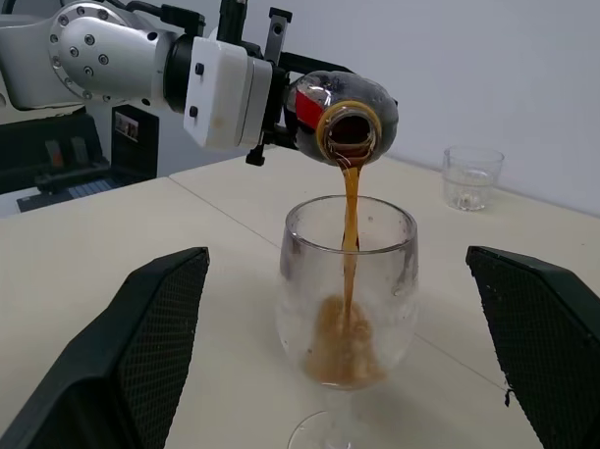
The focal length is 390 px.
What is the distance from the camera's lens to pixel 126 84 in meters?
0.237

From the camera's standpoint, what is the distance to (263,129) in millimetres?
219

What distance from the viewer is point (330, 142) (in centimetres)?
17.9

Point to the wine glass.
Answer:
(348,282)

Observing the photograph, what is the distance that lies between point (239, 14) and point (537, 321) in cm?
20.8

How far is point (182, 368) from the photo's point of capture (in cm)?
8.2

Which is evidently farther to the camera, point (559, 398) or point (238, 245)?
point (238, 245)

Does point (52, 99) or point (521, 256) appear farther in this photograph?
point (52, 99)

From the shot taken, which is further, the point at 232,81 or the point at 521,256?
the point at 232,81

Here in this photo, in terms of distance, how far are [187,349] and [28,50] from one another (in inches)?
9.32

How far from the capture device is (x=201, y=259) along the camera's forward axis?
0.096 meters

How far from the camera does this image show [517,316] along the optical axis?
0.081 metres

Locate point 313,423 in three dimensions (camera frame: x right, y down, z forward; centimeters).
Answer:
(1.0, 14.3, 27.6)

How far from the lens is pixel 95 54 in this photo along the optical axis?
0.748 ft

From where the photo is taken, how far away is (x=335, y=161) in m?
0.185

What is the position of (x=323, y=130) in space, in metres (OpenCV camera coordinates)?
(0.011, -0.043, 0.177)

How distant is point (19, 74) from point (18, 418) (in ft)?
0.819

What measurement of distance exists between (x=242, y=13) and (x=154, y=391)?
0.207m
